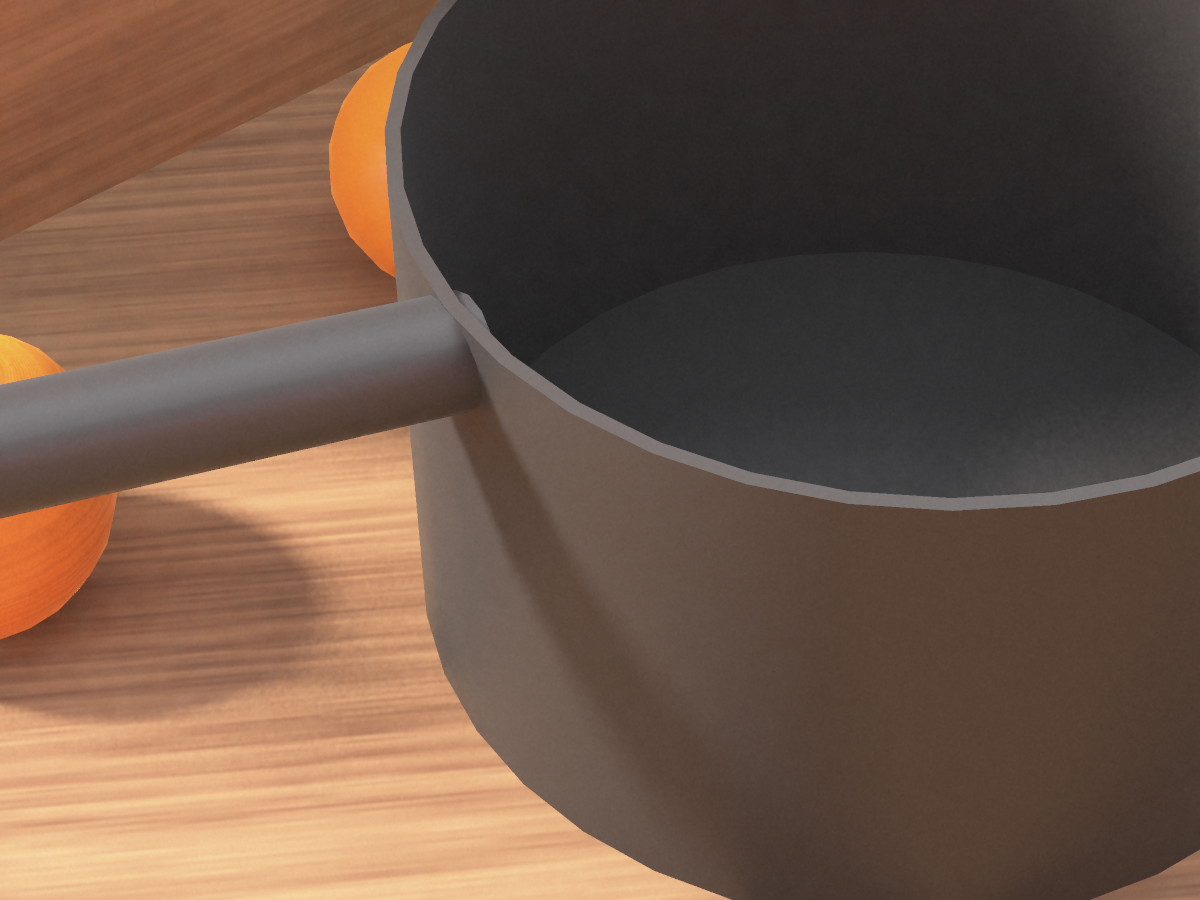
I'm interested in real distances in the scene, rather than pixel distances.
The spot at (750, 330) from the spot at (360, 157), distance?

0.095 m

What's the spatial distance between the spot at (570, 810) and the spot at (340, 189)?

0.165 m

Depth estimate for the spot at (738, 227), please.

0.782 m

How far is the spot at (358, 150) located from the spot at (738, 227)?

0.089 m

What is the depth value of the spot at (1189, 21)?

0.721 m

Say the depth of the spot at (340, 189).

0.767 m

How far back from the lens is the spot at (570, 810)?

0.675 m

